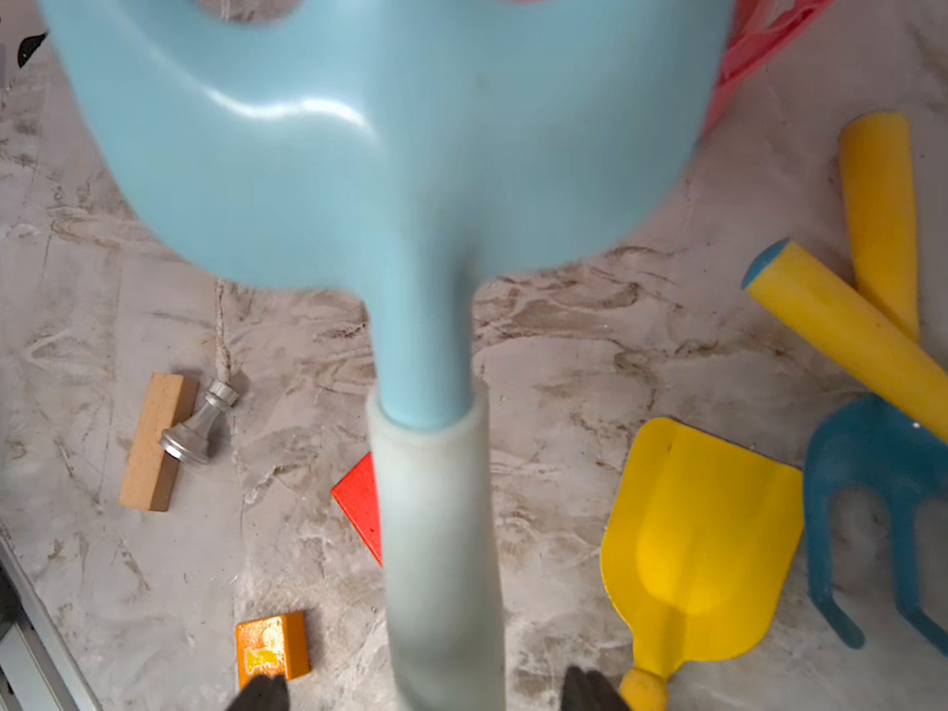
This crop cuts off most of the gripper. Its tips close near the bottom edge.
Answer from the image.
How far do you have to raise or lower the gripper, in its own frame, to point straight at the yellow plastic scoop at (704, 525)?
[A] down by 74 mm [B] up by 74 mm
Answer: A
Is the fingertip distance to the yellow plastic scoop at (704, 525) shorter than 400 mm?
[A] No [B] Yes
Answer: B
